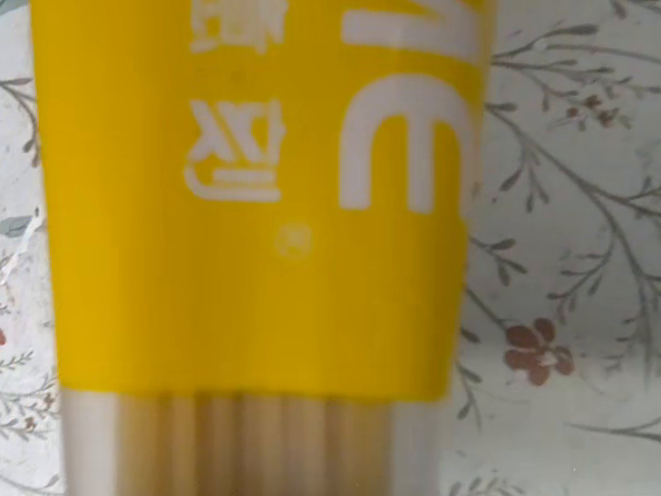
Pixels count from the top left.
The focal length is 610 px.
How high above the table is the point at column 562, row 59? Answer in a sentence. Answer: Measured up from the table, the point at column 562, row 59 is at 0.0 cm.
